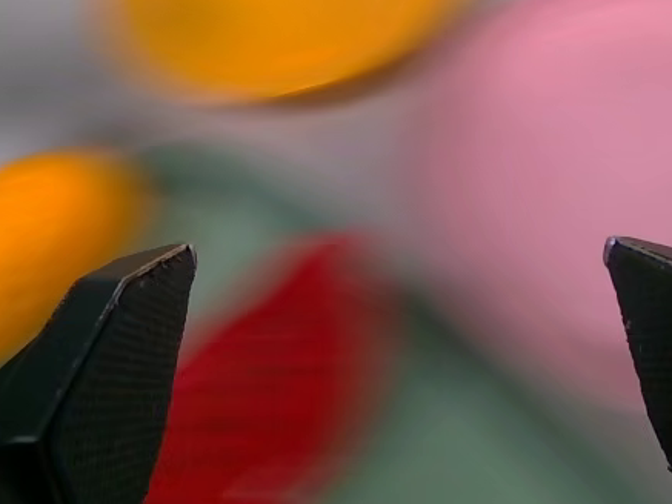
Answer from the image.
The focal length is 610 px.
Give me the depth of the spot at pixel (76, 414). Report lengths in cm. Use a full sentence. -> The spot at pixel (76, 414) sits 6 centimetres from the camera.
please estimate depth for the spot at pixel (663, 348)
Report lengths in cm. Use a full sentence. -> The spot at pixel (663, 348) has a depth from the camera of 9 centimetres.
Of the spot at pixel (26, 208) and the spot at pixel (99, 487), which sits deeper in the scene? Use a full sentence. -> Of the pair the spot at pixel (26, 208) and the spot at pixel (99, 487), the one farther out is the spot at pixel (26, 208).
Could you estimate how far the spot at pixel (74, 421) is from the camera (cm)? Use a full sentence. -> The spot at pixel (74, 421) sits 6 centimetres from the camera.
